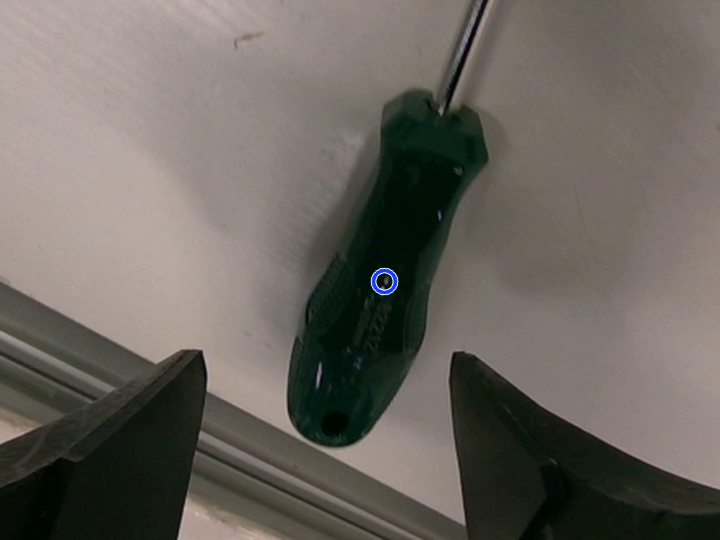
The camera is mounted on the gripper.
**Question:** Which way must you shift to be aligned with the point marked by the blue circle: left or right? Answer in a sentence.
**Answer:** To bring the tool in line with the point marked by the blue circle, nudge it right.

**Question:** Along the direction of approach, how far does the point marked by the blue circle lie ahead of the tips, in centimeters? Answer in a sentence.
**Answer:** Counting only the direction the gripper points, the point marked by the blue circle is ahead of the jaw tips by 1.0 cm.

